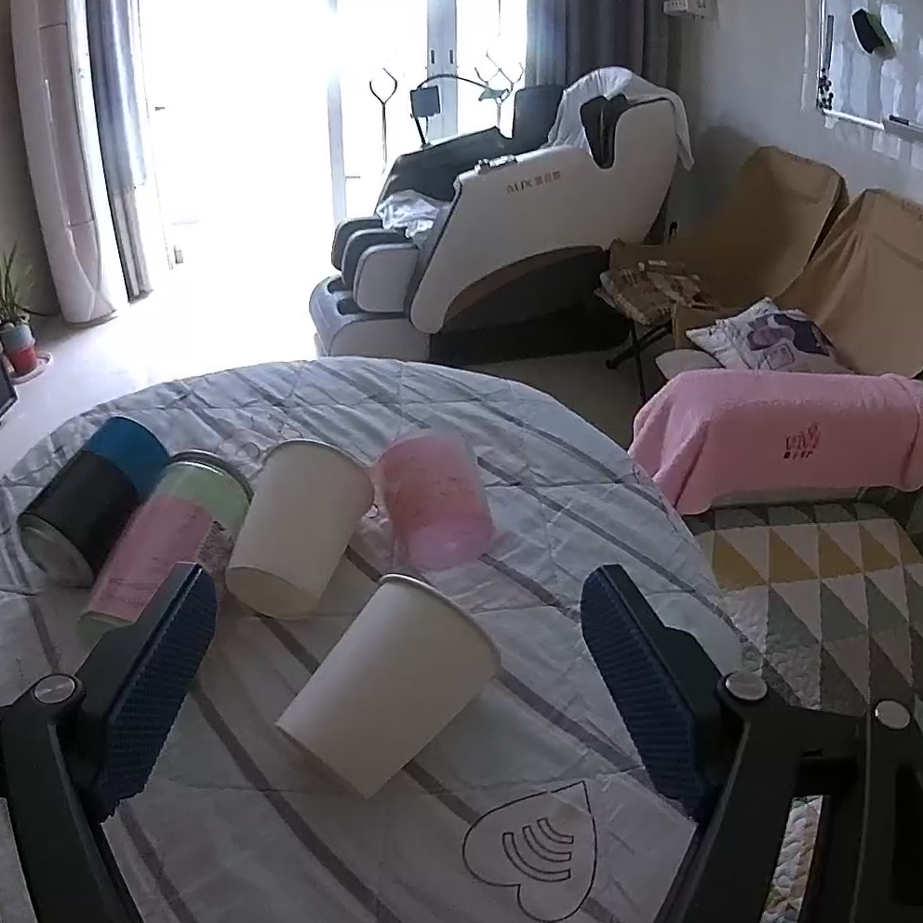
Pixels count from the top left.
Q: Would a robot that picked up the white paper cup at (414, 658) and carried it to the translucent pink cup at (430, 482) need to move it farther from the camera or closer to the camera?
A: farther
Q: Relative to the photo, should the translucent pink cup at (430, 482) be pushed down or up so it arrives at the white paper cup at (414, 658)?
A: down
Q: Considering the gripper fingers open to 2 centimetres, is the translucent pink cup at (430, 482) narrow enough to fit between them? Write 1 for yes and 0 for no.
A: 0
